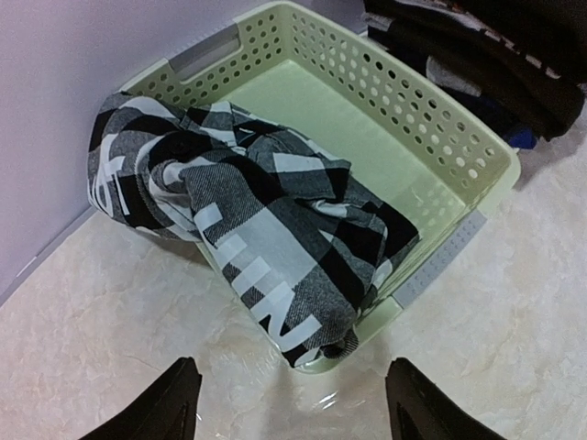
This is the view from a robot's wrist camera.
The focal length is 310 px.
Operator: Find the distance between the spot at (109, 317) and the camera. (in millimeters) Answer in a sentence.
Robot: In this image, the depth of the spot at (109, 317) is roughly 250 mm.
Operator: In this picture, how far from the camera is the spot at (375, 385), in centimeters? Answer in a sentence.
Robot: The spot at (375, 385) appears at a camera distance of 20.8 cm.
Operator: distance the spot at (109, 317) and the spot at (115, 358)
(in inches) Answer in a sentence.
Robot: The estimated distance from the spot at (115, 358) to the spot at (109, 317) is 1.6 in.
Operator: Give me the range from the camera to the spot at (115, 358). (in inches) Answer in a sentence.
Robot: The spot at (115, 358) appears at a camera distance of 9.2 in.
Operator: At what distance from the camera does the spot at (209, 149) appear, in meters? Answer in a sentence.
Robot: The spot at (209, 149) sits 0.169 m from the camera.
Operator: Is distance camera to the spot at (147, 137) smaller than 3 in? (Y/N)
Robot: N
